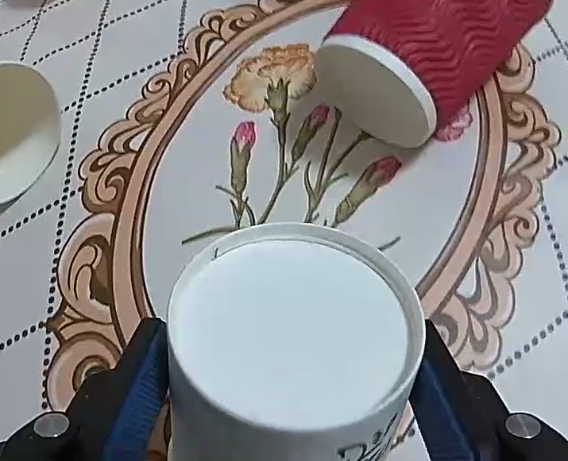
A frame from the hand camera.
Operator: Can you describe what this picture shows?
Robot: A gripper with dark fingers holds an upside-down white cup over a floral-patterned surface, with a red cup lying on its side and part of another pale cup at the left edge.
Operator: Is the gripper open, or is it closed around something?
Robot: Closed around a cup
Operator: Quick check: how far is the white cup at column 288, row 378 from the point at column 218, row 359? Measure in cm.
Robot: Somewhere around 1.4 cm.
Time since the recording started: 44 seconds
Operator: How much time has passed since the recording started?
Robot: 44 seconds
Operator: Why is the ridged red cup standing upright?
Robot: It isn't standing upright; the red cup is lying on its side.
